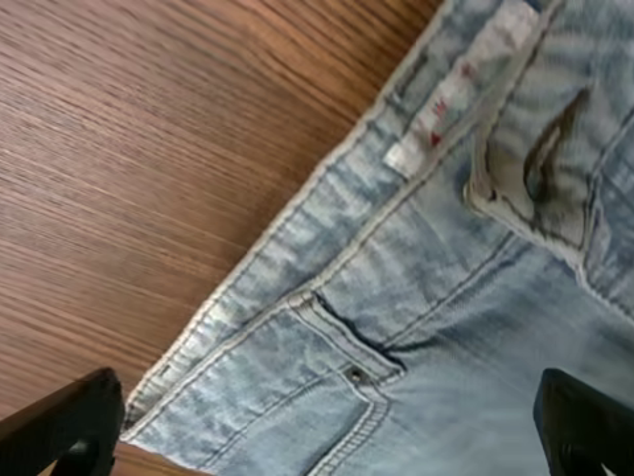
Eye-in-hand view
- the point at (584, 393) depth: 77 millimeters
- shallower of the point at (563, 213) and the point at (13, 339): the point at (563, 213)
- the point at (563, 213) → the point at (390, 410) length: 112 millimeters
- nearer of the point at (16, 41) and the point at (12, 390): the point at (16, 41)
